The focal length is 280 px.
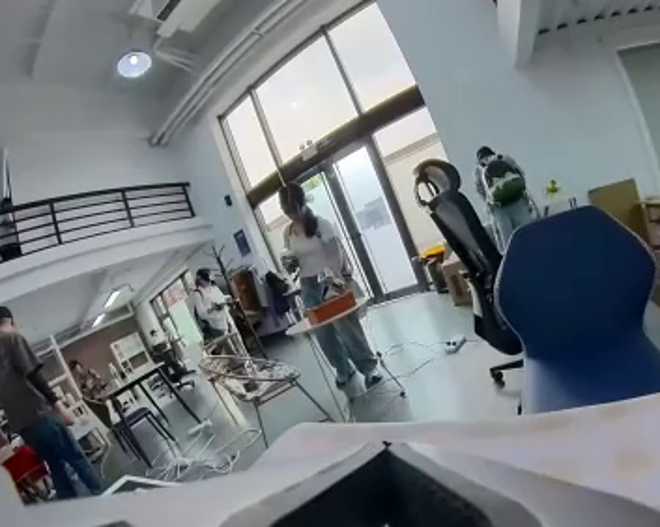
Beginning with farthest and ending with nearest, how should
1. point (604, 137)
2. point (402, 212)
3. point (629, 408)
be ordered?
point (402, 212)
point (604, 137)
point (629, 408)

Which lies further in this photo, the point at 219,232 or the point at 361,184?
the point at 219,232

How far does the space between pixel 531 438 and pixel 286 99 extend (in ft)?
17.17

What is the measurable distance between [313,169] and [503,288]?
4.11 m

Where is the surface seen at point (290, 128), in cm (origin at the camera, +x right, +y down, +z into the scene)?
(-68.6, -220.3, 452.8)

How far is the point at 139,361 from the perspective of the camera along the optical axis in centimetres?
645.8

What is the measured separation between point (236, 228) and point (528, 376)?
4989mm

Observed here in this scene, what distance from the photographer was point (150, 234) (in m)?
4.39

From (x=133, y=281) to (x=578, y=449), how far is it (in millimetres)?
7066

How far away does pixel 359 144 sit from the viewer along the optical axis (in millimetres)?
3985

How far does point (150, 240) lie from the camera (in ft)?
14.43

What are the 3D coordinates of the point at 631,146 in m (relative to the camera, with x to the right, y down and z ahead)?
(3.126, -1.434, 1.911)

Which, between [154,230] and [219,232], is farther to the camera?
[219,232]

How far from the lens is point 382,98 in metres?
3.67

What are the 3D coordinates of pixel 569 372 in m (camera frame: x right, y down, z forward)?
(0.596, 0.268, 0.512)

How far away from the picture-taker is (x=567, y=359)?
560 millimetres

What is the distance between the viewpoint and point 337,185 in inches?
168.38

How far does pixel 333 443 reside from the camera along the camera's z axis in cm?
37.9

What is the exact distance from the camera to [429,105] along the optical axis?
3.11 metres

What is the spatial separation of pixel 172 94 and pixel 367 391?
20.027 feet

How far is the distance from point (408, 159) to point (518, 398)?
337.1 cm

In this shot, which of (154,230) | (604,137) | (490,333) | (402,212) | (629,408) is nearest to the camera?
(629,408)

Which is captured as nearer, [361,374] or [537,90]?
[361,374]
